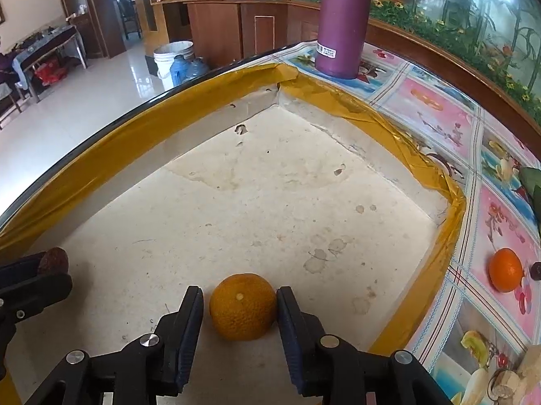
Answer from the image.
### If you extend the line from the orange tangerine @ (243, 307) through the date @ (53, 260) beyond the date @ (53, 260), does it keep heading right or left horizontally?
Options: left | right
left

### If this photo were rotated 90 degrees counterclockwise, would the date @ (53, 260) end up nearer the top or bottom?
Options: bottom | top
bottom

